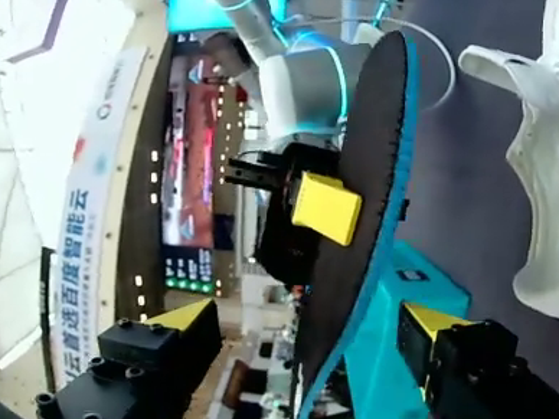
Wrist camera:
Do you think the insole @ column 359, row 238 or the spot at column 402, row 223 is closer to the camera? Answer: the insole @ column 359, row 238
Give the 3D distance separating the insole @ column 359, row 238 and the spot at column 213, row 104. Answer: 695.3 cm
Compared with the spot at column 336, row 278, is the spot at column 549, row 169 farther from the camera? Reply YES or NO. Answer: YES
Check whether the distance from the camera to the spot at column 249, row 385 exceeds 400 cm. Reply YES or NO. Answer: YES
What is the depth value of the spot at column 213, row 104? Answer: 647.4 cm
